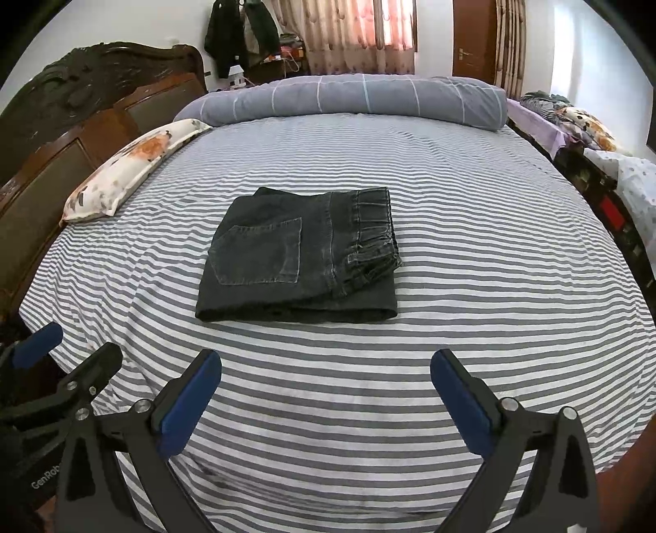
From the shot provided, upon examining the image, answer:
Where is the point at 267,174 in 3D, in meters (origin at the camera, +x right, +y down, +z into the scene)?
(-0.138, -0.243, 0.543)

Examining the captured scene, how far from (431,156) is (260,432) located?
68.4cm

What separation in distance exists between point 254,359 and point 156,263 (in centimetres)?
27.7

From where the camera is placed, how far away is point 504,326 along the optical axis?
0.878 ft

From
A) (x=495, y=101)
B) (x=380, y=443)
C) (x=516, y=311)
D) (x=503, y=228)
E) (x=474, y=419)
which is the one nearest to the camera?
(x=474, y=419)

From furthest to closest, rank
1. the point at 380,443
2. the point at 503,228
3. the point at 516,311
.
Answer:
the point at 503,228, the point at 516,311, the point at 380,443

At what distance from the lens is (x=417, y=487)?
0.179 meters

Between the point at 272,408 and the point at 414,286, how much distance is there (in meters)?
0.230

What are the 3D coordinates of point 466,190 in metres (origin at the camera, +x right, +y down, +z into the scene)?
(0.304, -0.192, 0.467)

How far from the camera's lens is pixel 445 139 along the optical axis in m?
0.663

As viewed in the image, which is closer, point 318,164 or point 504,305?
point 504,305

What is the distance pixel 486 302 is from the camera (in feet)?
0.965

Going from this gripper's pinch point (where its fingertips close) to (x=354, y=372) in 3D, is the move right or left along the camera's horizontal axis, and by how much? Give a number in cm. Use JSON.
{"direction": "right", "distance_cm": 2.8}

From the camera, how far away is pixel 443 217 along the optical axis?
1.333 ft

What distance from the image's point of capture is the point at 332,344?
0.278m

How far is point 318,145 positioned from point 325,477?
2.352 feet

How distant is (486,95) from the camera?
2.227 ft

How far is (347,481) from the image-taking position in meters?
0.195

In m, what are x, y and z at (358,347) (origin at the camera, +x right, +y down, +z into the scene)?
(0.035, 0.077, 0.273)

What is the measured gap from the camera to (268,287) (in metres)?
0.310

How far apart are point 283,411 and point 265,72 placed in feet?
9.195

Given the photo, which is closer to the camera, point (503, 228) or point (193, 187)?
point (503, 228)

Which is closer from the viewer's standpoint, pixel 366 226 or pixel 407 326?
pixel 407 326

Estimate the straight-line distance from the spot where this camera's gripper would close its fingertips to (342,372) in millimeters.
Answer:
145

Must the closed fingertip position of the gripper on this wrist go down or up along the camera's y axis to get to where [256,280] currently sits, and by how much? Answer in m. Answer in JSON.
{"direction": "up", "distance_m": 0.034}

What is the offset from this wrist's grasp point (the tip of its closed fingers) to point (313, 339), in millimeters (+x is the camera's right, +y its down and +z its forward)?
(-16, 33, 154)

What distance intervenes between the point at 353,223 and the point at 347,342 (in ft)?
0.535
